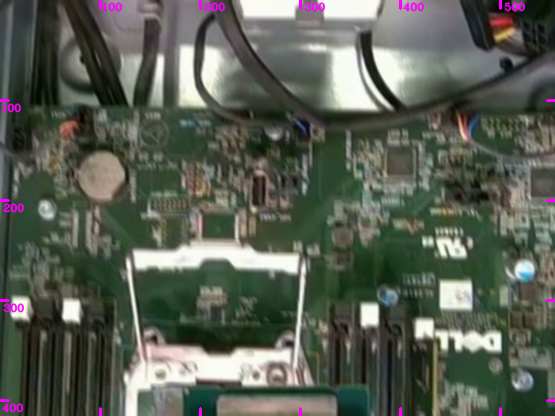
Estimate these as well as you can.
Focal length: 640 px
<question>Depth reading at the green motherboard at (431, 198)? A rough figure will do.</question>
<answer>27 centimeters from the camera.</answer>
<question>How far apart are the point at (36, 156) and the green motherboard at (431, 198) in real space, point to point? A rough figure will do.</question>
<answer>Close to 16 centimeters.</answer>
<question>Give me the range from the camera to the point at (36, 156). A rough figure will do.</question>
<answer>Its depth is about 25 centimeters.</answer>
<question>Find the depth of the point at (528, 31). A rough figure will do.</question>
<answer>That's 19 centimeters.</answer>
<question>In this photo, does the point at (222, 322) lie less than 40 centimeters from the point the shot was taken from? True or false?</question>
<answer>True.</answer>
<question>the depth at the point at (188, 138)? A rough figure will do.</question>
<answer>About 27 centimeters from the camera.</answer>
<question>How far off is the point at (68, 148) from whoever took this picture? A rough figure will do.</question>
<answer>About 26 centimeters from the camera.</answer>
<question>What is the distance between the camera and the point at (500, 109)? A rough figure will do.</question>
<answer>Close to 28 centimeters.</answer>
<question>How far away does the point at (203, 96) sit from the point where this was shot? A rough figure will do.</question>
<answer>Approximately 26 centimeters.</answer>
